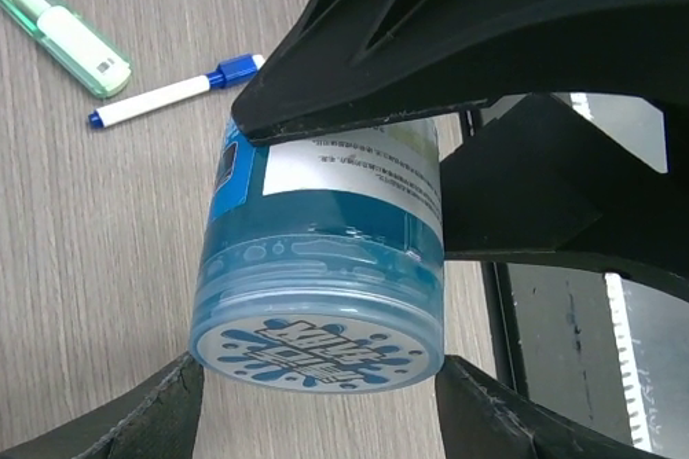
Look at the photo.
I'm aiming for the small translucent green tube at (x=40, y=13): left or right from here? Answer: left
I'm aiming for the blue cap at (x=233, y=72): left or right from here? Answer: left
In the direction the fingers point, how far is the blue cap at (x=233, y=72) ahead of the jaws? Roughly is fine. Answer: 23 cm
